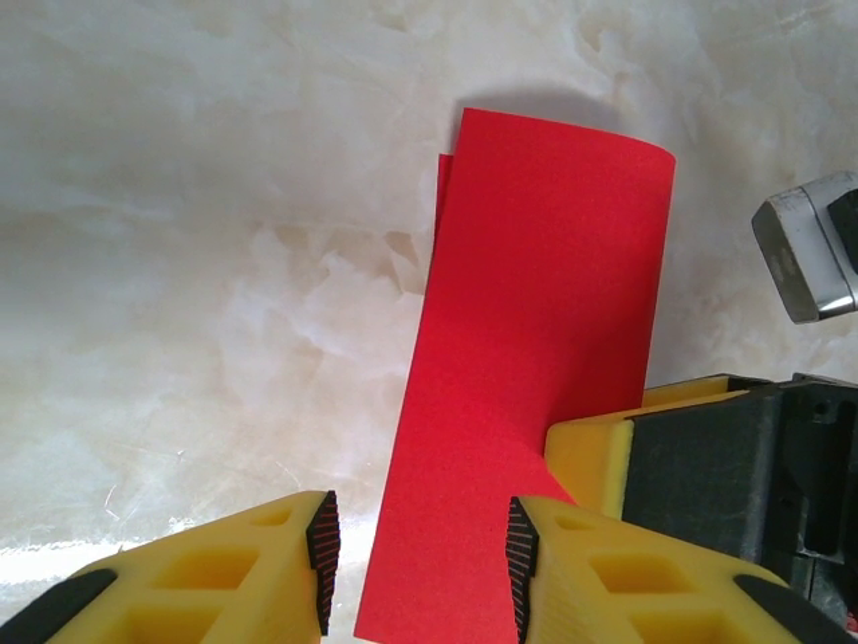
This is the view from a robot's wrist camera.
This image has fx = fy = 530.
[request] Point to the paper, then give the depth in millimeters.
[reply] (x=536, y=309), 191 mm
